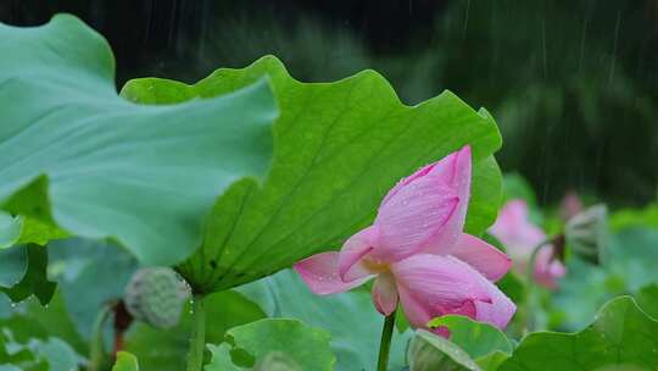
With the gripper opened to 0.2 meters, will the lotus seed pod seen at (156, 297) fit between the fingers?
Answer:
Yes.
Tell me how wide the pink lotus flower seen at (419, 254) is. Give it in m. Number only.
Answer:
0.18
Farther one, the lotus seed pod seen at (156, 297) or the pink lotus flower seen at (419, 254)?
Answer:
lotus seed pod
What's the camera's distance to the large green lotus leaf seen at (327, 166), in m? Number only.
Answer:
2.21
